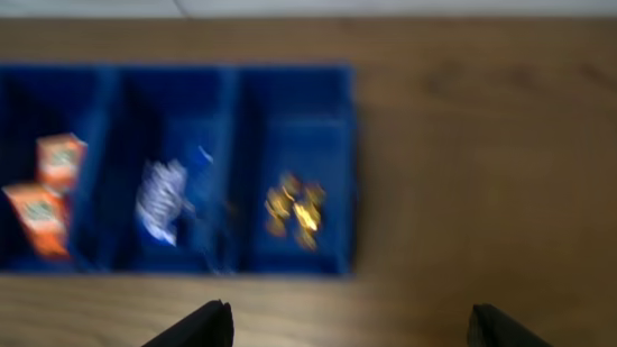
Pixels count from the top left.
Query: So is the blue tray located at x=265, y=116 left of the fingers, or right of them?
Result: left
Query: what is distance of the blue tray located at x=265, y=116 to the camera
Result: 0.354m
